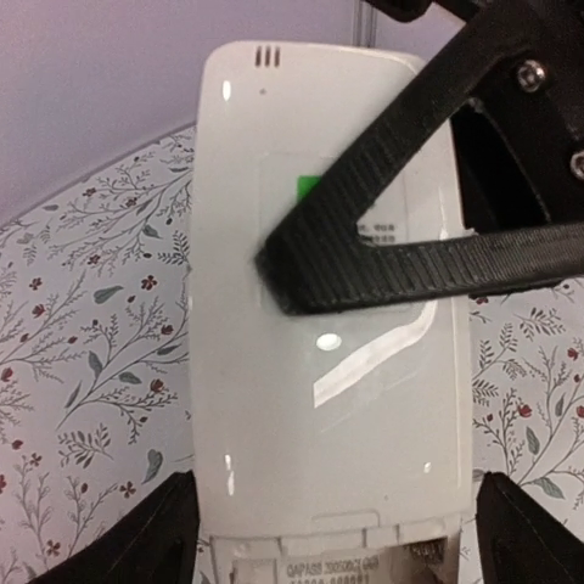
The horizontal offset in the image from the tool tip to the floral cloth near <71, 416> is 9 in to the left.
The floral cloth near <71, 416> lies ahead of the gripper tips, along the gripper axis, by 6 in.
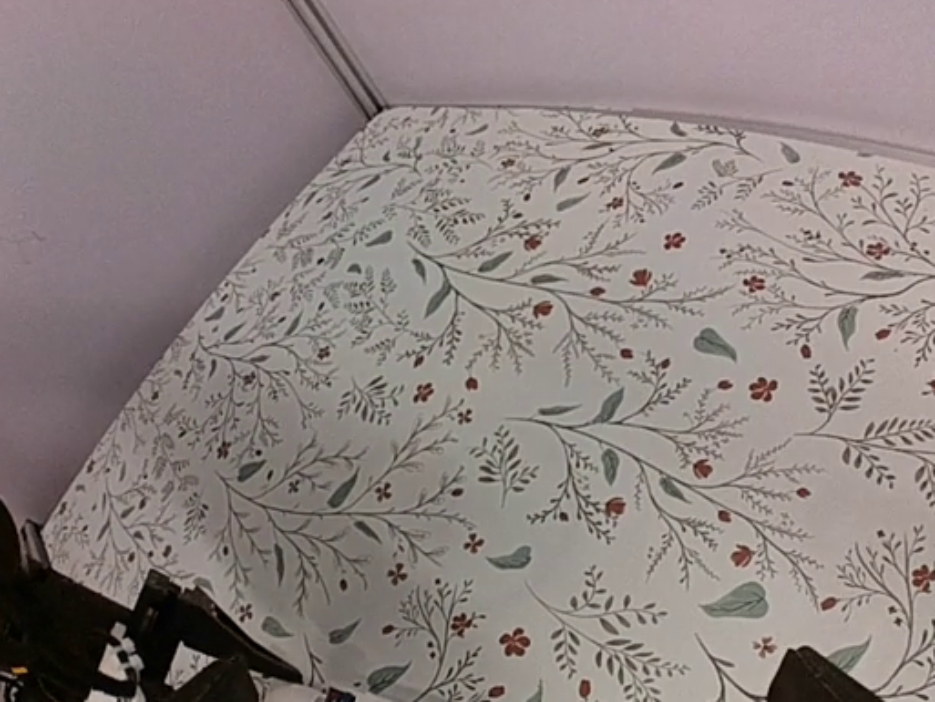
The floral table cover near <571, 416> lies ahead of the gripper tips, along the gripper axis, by 11 in.
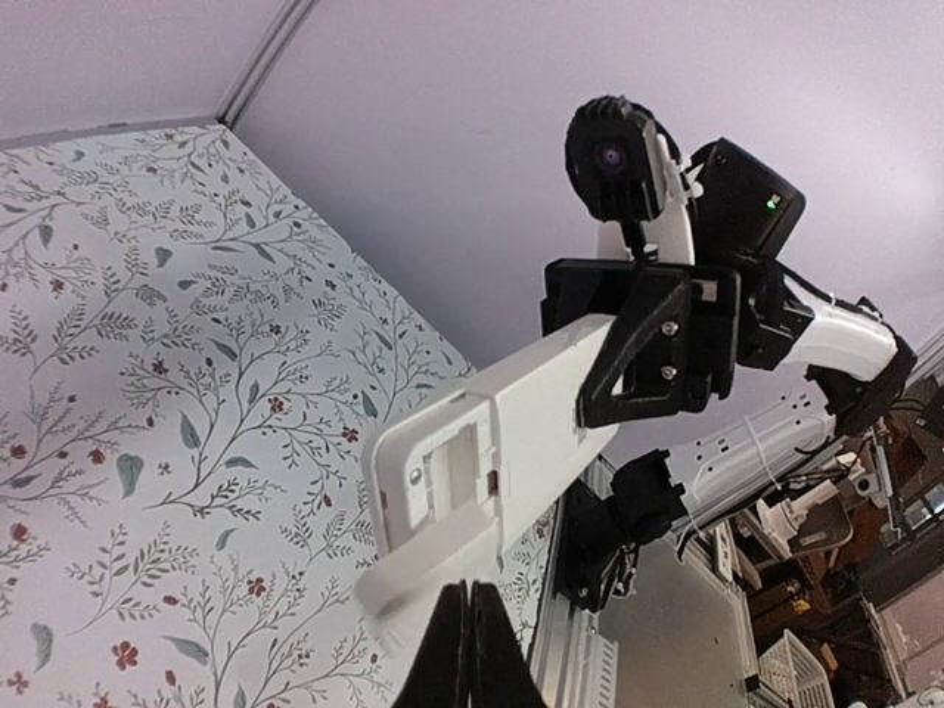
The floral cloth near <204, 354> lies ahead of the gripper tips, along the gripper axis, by 11 in.
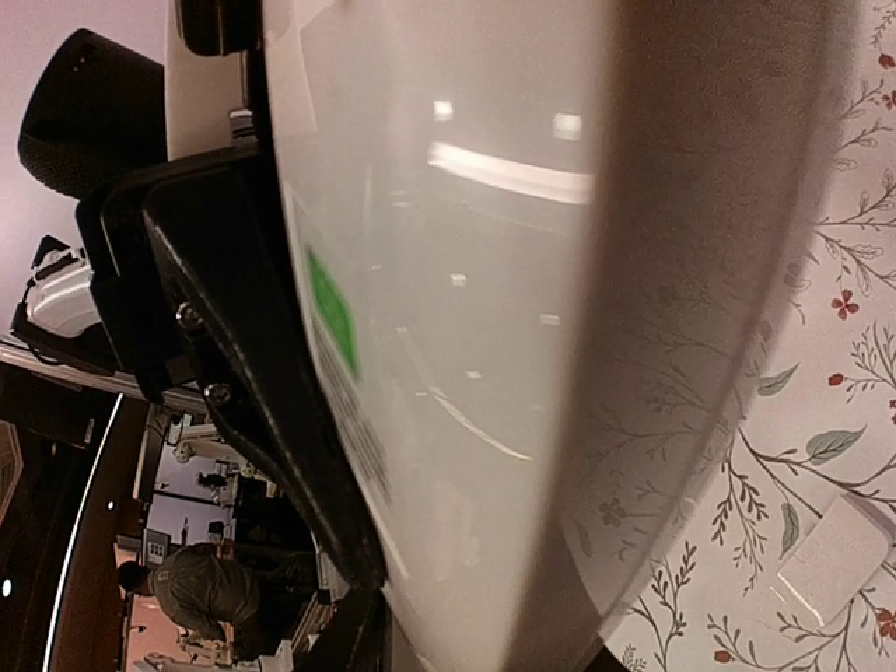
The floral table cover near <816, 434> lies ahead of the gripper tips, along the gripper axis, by 3 in.
